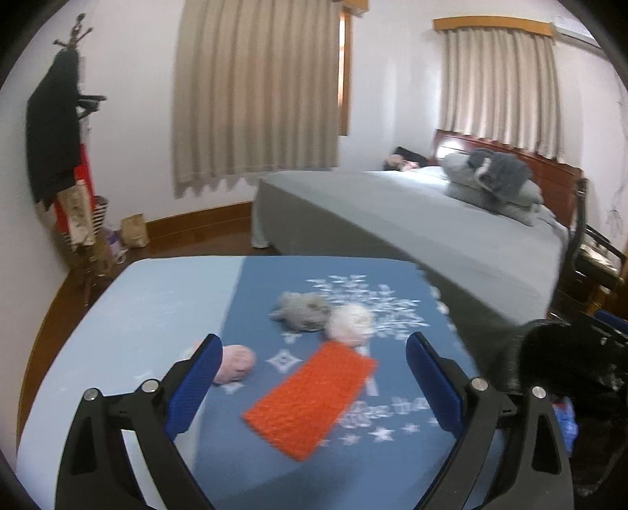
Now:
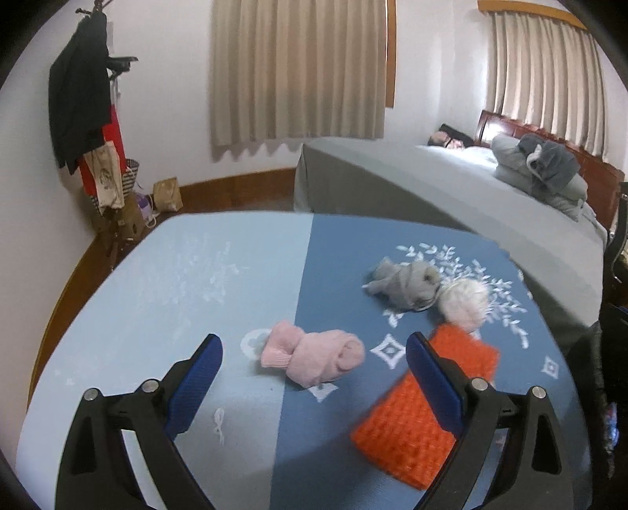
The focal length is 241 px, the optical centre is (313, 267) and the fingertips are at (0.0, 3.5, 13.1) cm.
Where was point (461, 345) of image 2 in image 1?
[341, 356]
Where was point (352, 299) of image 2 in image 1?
[261, 323]
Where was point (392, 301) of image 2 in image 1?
[290, 325]
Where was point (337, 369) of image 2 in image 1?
[234, 370]
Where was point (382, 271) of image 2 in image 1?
[281, 302]
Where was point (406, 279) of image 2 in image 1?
[295, 307]
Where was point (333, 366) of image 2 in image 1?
[230, 368]
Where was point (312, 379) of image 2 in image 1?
[218, 377]
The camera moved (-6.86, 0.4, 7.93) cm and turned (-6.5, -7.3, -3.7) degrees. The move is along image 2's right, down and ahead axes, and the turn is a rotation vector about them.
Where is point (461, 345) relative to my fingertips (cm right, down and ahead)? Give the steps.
In image 1: (341, 356)
Lens distortion: too large to triangulate
Estimated depth ≈ 16.6 cm
Right of the camera ≈ 12.3 cm
Down from the camera ≈ 6.4 cm
Offset = (right, down, depth) − fingertips = (12.3, 6.4, 16.6) − (0.0, 3.5, 13.1) = (12.3, 2.9, 3.5) cm
Between the fingers? no
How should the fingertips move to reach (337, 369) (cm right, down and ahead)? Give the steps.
In image 1: (234, 370)
Lens distortion: too large to triangulate
Estimated depth ≈ 14.4 cm
Right of the camera ≈ 1.5 cm
Down from the camera ≈ 6.5 cm
Offset = (right, down, depth) − fingertips = (1.5, 6.5, 14.4) − (0.0, 3.5, 13.1) = (1.5, 3.0, 1.3) cm
Between the fingers? no
